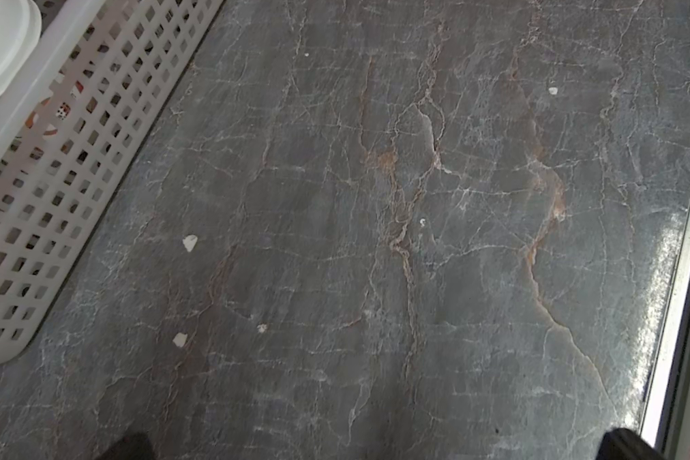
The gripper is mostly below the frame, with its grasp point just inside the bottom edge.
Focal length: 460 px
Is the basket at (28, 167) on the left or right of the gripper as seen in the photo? left
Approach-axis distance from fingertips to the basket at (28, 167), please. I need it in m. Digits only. 0.112
